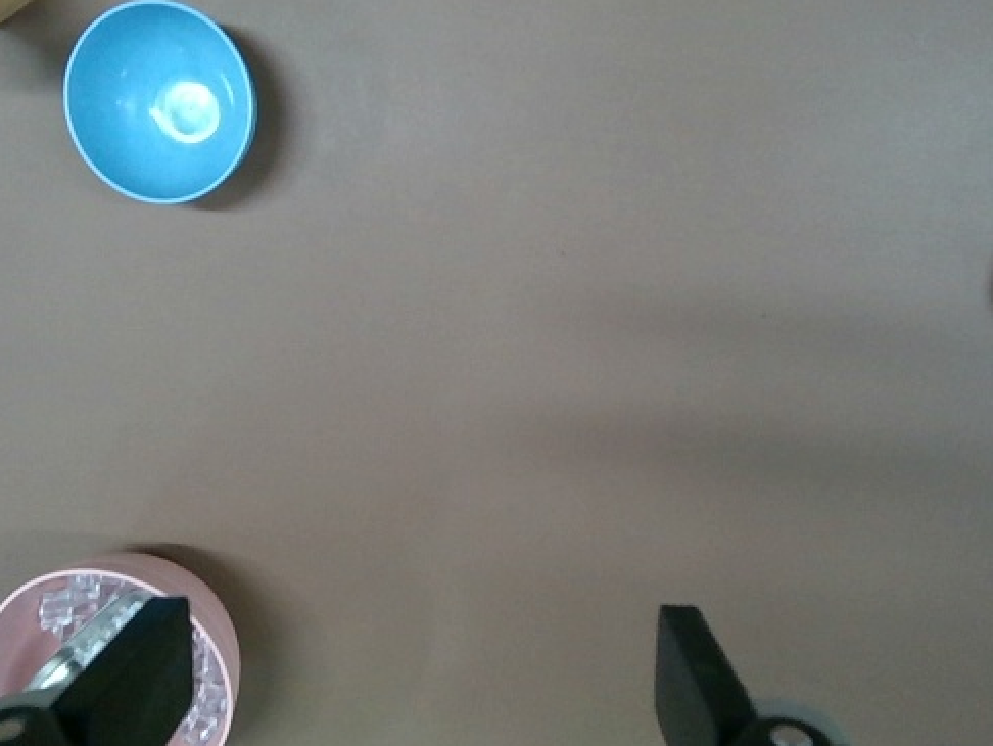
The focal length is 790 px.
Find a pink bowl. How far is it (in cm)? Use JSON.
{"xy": [17, 646], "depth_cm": 62.5}
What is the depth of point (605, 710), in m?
0.666
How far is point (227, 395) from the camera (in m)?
0.634
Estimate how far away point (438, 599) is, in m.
0.657
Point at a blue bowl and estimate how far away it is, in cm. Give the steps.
Pixel: (158, 82)
Edge pixels: (92, 168), (225, 35)
Apparent span = √((225 − 92)² + (168 − 35)²) = 188 px
Actual span ≈ 13.4 cm
Depth = focal length × actual span / apparent span = 790 × 13.4 / 188 = 56.3 cm
